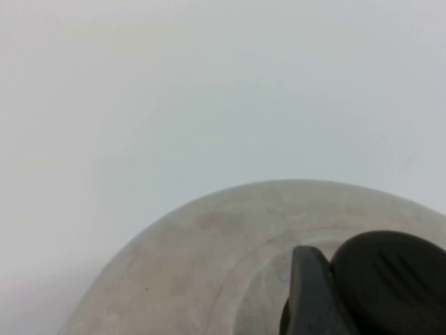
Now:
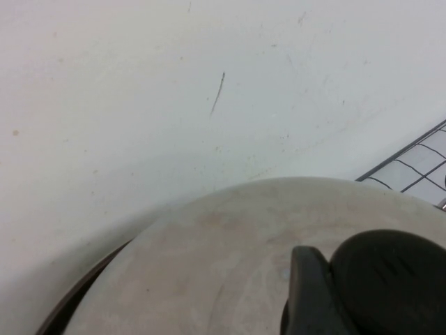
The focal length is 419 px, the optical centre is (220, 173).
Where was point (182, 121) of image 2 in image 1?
[381, 180]
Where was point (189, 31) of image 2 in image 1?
[394, 137]
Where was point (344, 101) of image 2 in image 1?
out of view
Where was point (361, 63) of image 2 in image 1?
out of view
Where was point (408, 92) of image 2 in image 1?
out of view
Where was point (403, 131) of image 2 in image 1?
out of view
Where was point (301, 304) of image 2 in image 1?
on the gripper
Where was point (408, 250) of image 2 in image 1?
on the gripper
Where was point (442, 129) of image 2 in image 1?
out of view
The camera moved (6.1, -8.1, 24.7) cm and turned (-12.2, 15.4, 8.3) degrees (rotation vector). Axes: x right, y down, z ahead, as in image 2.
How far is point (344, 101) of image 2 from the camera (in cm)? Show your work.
Same point in image 1: out of view, so can't triangulate
Depth ≈ 35.2 cm
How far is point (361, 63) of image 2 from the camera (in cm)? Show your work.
Same point in image 1: out of view, so can't triangulate
Depth ≈ 34.0 cm
